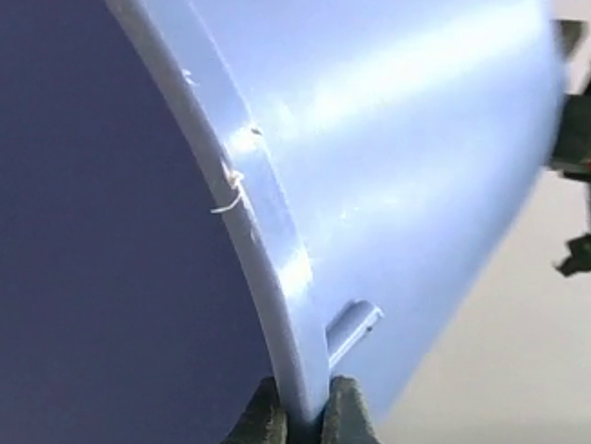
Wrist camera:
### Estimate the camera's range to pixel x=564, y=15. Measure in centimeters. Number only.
71.9

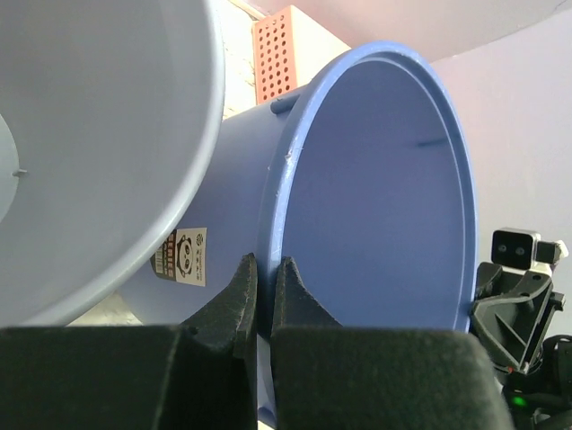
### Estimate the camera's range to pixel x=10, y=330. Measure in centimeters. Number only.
3.4

